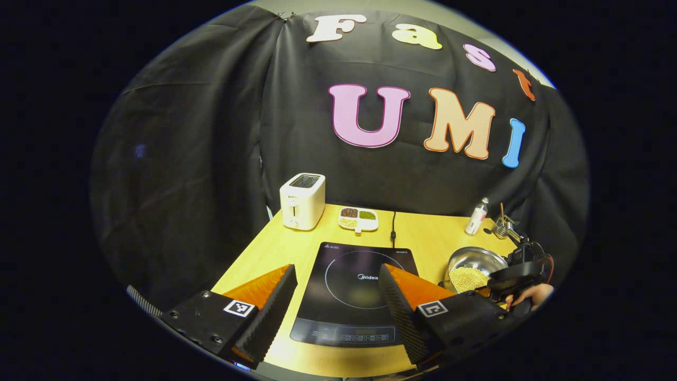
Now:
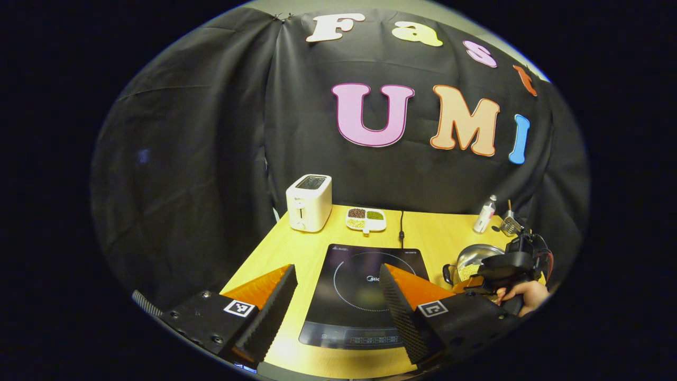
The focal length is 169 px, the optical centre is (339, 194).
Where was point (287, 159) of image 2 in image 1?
[282, 157]
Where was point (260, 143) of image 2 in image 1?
[256, 140]
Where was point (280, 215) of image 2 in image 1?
[273, 212]
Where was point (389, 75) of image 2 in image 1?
[386, 77]
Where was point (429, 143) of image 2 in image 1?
[423, 145]
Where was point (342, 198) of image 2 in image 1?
[335, 197]
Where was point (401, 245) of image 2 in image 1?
[392, 245]
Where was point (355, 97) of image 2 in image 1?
[351, 98]
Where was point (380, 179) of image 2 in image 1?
[373, 179]
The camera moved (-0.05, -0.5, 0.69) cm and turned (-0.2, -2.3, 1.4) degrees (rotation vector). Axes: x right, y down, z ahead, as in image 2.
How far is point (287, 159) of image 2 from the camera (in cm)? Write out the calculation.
In image 1: (282, 157)
Lens distortion: too large to triangulate
Depth ≈ 71.3 cm
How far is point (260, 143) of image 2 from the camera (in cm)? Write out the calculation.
In image 1: (256, 140)
Lens distortion: too large to triangulate
Depth ≈ 68.9 cm
